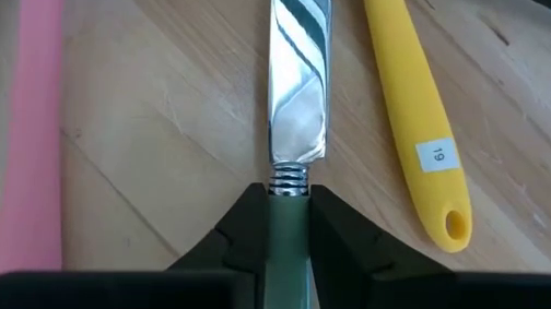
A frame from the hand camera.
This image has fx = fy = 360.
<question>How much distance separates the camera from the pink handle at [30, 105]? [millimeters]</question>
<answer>92</answer>
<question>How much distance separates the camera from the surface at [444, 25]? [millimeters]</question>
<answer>133</answer>
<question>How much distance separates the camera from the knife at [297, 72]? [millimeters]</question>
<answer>103</answer>
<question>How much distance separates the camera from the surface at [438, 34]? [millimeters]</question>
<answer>132</answer>
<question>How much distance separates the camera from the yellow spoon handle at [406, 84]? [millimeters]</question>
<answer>116</answer>
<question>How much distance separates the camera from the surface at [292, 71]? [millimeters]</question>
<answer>103</answer>
